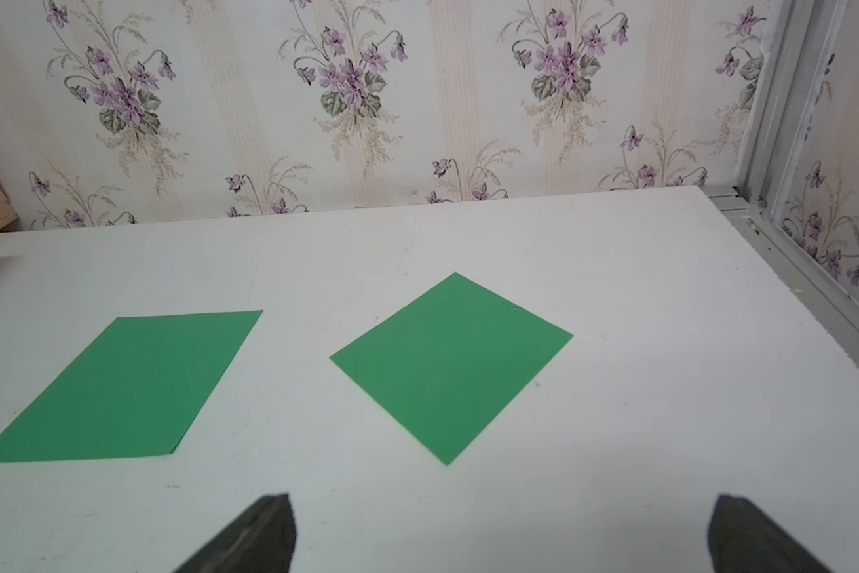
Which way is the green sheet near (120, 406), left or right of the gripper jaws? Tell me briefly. Hmm, left.
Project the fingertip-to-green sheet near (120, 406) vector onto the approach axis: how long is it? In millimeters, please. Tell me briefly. Around 152mm forward.
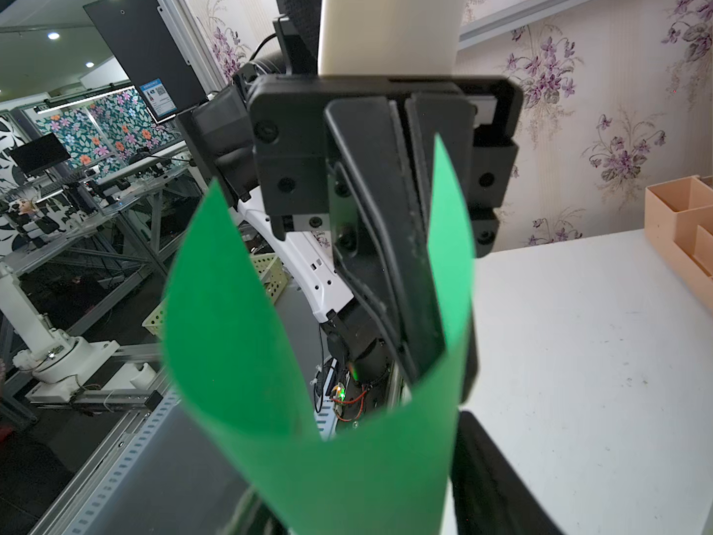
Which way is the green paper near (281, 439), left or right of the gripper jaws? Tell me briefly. Hmm, left.
